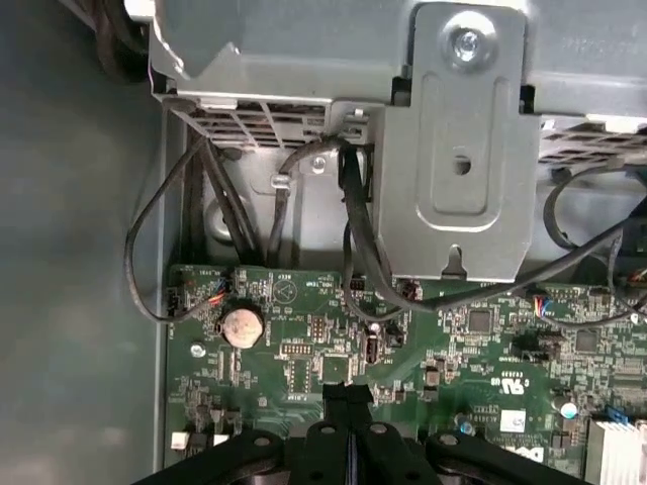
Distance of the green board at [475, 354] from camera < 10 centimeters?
No.
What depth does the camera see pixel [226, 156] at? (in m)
0.220 meters.
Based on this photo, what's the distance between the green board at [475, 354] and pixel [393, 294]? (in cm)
9.2 centimeters.
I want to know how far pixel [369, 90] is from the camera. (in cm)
12.5 centimeters.
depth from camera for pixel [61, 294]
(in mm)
126 millimeters.
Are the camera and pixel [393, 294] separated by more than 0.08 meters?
Yes.
